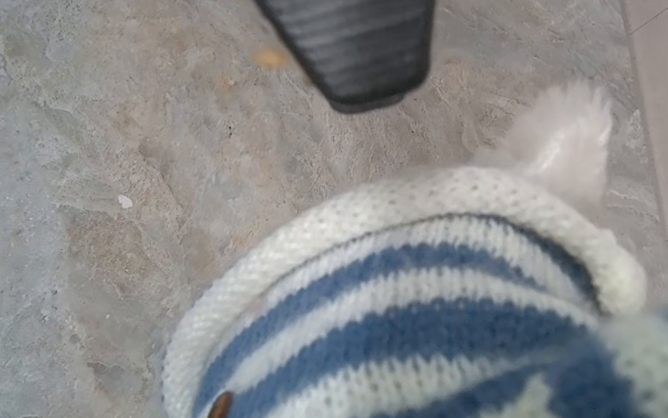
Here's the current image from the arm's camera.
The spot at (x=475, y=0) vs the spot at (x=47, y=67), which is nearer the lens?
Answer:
the spot at (x=47, y=67)
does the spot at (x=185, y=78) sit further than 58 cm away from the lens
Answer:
nope
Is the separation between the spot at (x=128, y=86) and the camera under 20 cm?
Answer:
nope
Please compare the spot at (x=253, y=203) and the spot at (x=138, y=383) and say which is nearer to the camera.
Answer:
the spot at (x=138, y=383)
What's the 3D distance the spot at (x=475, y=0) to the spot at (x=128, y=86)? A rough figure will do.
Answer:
roughly 37 cm
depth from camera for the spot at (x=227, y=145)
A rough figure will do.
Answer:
roughly 37 cm
